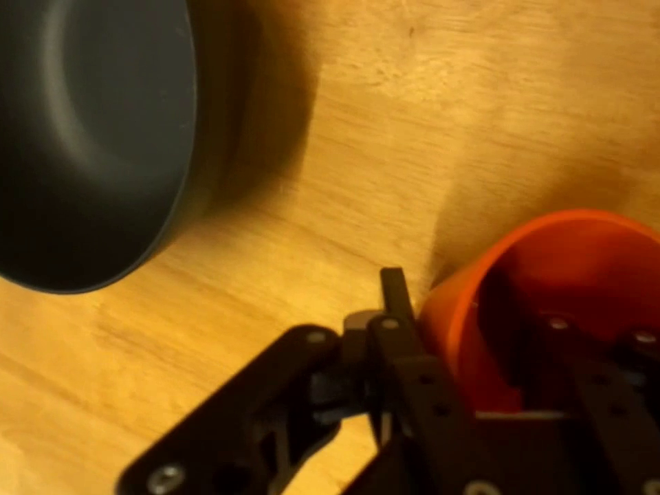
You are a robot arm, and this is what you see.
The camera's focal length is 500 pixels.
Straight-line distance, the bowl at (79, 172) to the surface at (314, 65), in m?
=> About 0.136 m apart.
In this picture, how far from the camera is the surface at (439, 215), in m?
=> Approximately 0.202 m.
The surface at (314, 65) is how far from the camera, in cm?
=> It's about 20.7 cm away.
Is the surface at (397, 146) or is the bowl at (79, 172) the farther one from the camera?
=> The bowl at (79, 172), it's more distant.
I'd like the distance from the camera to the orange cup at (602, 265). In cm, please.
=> Somewhere near 15.1 cm.
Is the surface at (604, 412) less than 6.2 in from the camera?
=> yes
